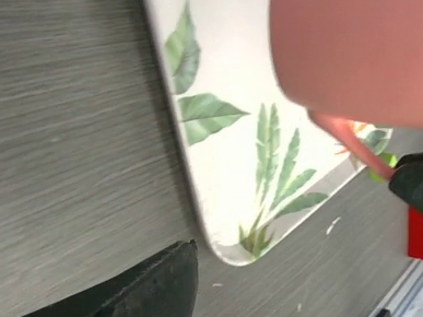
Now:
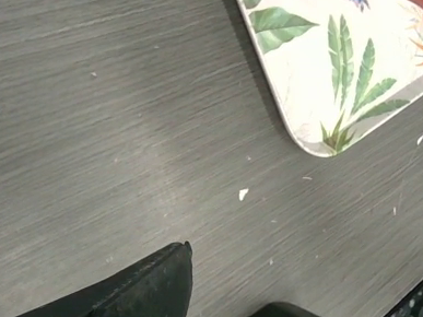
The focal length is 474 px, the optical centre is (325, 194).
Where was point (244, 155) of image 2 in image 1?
hidden
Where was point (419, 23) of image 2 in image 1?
hidden
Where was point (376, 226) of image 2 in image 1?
out of view
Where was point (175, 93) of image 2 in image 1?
[73, 198]
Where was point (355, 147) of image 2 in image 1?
[273, 248]
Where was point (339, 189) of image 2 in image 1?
[248, 292]
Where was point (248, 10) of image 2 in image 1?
[176, 96]
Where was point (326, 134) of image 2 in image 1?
[243, 235]
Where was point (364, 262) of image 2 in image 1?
out of view
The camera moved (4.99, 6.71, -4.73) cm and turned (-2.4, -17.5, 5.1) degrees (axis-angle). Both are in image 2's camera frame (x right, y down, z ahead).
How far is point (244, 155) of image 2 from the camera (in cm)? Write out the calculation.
Same point in image 1: hidden, so can't triangulate
Depth by eye ≈ 35.8 cm
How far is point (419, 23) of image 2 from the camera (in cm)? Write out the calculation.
Same point in image 1: hidden, so can't triangulate
Depth by eye ≈ 48.0 cm
